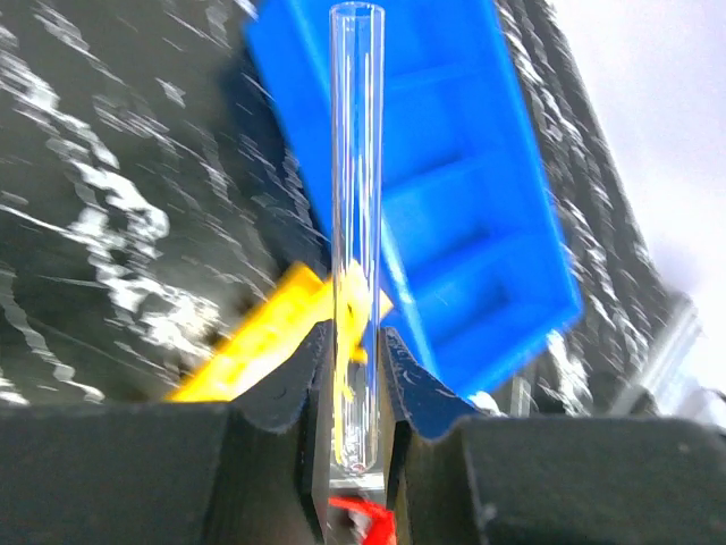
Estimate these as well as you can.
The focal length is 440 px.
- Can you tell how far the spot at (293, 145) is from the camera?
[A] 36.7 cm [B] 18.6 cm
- [A]
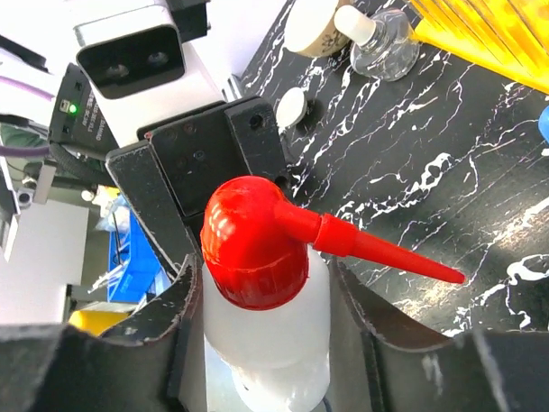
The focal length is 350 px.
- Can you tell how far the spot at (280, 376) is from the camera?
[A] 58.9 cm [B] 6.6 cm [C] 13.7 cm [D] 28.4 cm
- [C]
